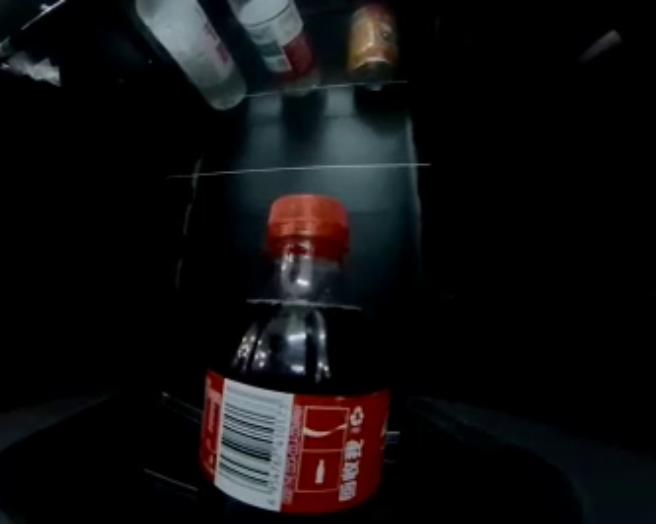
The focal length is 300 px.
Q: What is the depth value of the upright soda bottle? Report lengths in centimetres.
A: 6.5
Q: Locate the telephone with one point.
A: No telephone visible.
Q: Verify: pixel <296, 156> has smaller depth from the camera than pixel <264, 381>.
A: No.
